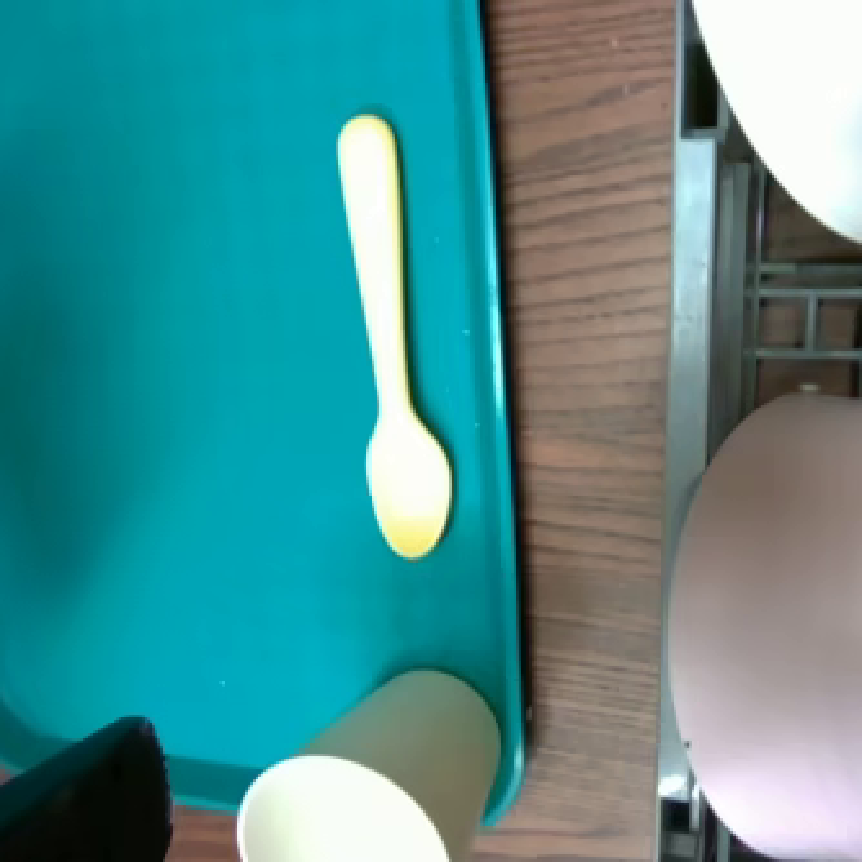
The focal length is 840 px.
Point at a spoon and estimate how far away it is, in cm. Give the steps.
Pixel: (409, 465)
Opposite edges: (377, 118), (416, 557)
Size in the image = √((416 − 377)² + (557 − 118)²) = 441 px
Real size ≈ 15.9 cm
Distance = focal length × real size ÷ size in the image = 840 × 15.9 ÷ 441 = 30.3 cm
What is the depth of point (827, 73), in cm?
14.7
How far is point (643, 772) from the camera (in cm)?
32.8
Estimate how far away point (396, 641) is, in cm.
34.4
